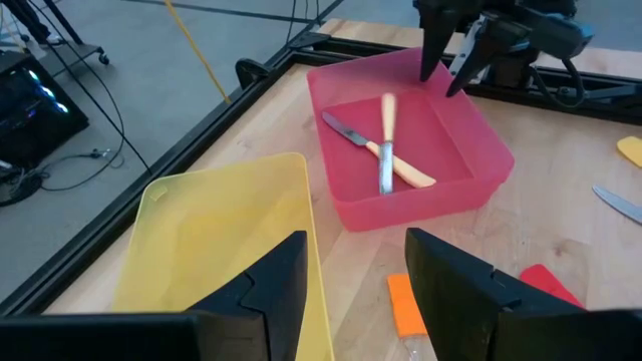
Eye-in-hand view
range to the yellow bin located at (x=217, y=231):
396 mm.
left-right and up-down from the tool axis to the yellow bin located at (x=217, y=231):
Left: 141 mm; down: 134 mm.
